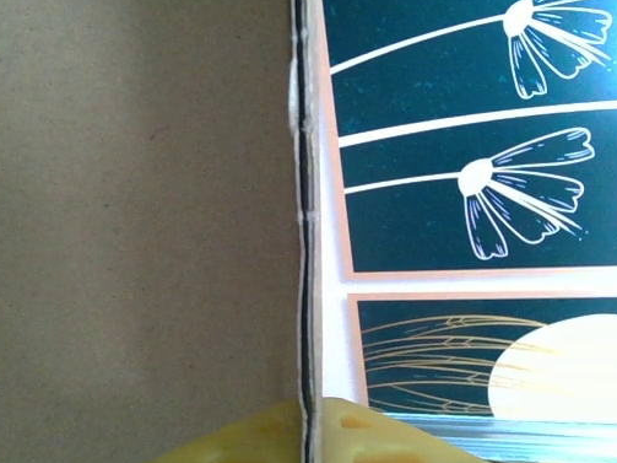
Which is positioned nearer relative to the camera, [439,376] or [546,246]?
[546,246]

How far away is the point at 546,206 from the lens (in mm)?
502

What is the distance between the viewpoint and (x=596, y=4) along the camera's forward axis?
0.404 meters

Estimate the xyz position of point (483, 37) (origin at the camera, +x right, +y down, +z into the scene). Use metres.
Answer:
(0.154, -0.170, 0.430)

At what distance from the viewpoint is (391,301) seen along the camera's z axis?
1.953 feet

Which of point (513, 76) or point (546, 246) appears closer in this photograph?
point (513, 76)

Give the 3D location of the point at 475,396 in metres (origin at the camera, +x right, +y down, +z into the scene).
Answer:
(0.228, 0.225, 0.657)

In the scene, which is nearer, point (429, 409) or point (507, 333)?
point (507, 333)

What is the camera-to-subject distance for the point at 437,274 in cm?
56.5

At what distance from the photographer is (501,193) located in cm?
50.1

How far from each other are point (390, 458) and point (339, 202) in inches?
18.50

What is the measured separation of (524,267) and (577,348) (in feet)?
0.462

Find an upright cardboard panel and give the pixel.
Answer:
[91, 190]

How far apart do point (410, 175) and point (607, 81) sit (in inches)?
7.47

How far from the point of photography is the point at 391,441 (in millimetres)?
71

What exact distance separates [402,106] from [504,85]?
92 mm

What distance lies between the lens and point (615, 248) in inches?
20.19

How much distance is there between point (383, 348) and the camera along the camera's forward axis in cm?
63.7
